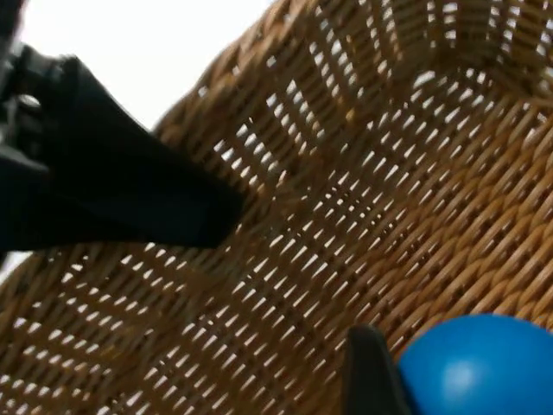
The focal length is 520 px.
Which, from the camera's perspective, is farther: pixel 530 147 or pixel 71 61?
pixel 530 147

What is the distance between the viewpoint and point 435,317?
0.196m

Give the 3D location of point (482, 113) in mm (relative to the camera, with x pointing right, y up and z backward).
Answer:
(85, 45, -217)

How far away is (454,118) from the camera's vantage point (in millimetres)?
219

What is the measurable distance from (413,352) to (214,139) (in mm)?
109

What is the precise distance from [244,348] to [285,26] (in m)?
0.123

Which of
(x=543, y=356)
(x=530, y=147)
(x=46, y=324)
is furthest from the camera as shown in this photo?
(x=530, y=147)

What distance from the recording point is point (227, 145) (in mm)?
192

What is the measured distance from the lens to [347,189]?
221 mm

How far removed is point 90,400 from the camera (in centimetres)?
21.7

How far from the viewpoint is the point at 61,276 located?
181mm

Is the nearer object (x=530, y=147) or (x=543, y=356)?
(x=543, y=356)

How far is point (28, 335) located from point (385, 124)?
0.161 meters

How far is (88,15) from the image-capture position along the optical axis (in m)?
0.417

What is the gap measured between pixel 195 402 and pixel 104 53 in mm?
292

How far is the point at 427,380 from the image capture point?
9.9 centimetres

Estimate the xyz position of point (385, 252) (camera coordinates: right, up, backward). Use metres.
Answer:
(0.044, -0.012, -0.209)

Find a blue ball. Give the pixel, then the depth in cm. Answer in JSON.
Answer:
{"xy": [475, 367], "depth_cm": 9.6}
